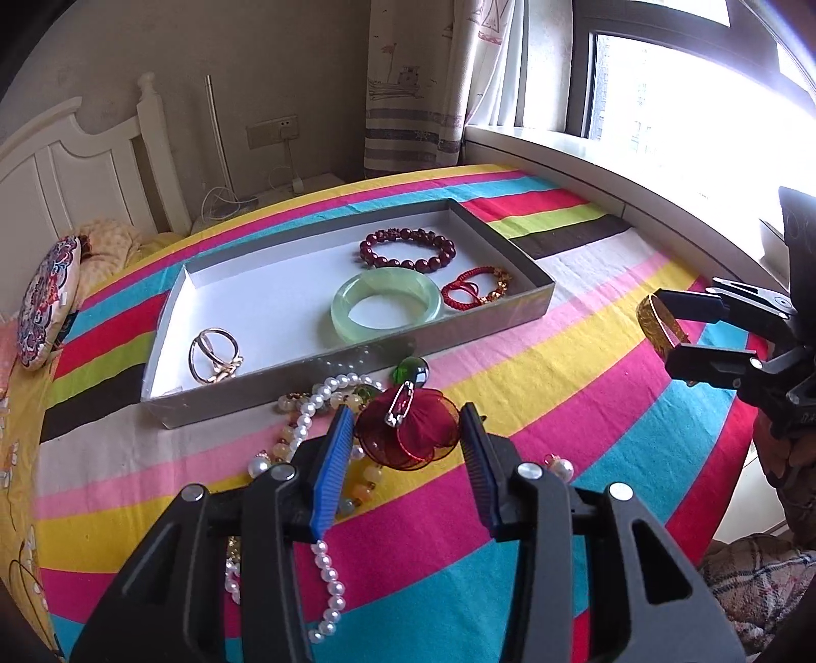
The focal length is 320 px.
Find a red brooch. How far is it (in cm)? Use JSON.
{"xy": [408, 434], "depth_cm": 11.0}
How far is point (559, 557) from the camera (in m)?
0.05
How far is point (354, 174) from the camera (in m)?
1.03
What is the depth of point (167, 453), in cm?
14.8
